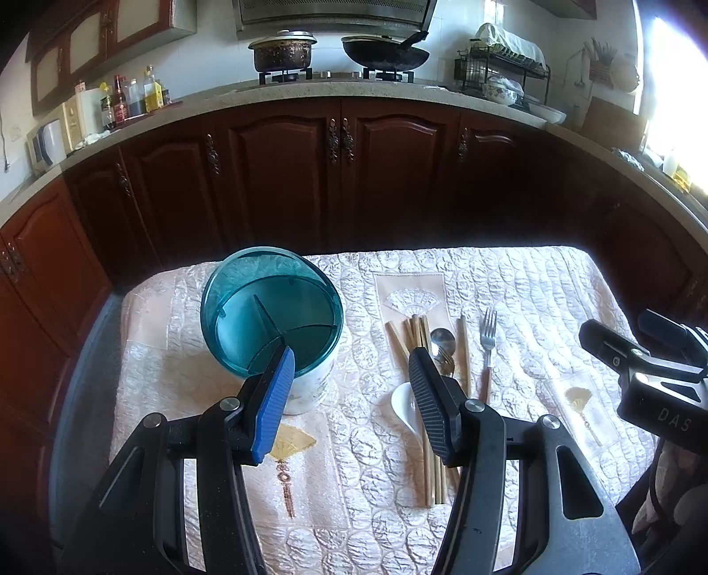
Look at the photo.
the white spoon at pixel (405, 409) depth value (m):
0.28
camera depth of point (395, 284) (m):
0.37
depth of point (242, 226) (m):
0.94
